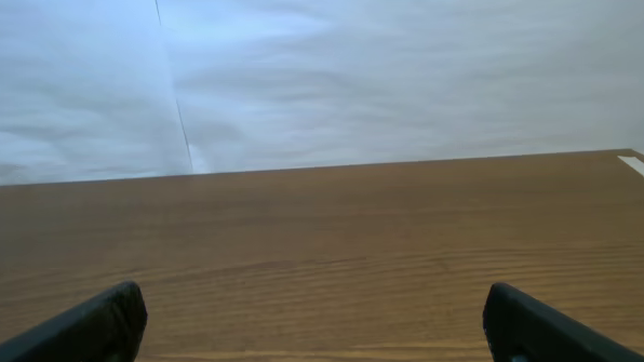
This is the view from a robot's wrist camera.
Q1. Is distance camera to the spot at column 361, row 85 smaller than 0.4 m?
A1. no

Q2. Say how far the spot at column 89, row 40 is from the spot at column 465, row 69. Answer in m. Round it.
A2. 0.59 m

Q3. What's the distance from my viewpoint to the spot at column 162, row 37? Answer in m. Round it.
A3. 0.54 m

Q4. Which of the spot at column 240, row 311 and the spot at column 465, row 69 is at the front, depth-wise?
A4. the spot at column 240, row 311

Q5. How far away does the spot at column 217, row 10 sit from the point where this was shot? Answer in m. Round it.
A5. 0.52 m

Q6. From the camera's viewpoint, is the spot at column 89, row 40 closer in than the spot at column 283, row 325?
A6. no

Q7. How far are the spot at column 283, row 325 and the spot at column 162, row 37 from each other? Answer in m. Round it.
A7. 0.47 m

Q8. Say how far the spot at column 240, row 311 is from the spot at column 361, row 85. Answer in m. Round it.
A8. 0.39 m

